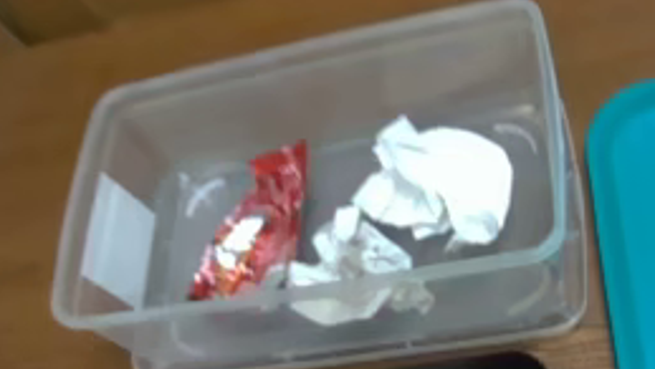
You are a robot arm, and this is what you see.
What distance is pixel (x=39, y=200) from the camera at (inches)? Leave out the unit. 29
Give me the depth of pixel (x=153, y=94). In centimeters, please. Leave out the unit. 60
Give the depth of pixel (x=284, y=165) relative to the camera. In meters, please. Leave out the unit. 0.60
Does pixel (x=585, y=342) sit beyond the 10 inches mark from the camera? yes
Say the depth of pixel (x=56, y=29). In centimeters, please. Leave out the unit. 89
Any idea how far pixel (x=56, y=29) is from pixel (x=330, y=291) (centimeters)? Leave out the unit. 57
